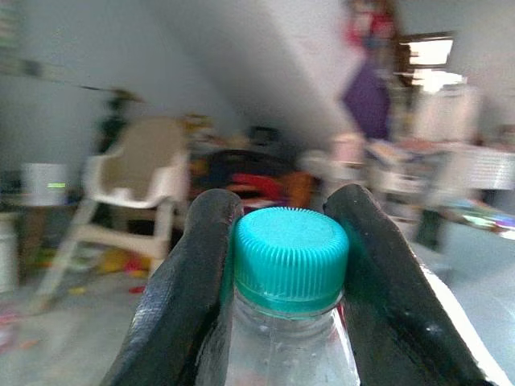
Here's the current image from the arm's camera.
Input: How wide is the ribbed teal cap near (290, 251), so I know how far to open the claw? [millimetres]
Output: Side to side, the width of the ribbed teal cap near (290, 251) is about 26 mm.
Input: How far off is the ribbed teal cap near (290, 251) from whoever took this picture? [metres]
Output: The distance between the lens and the ribbed teal cap near (290, 251) is 0.073 m.
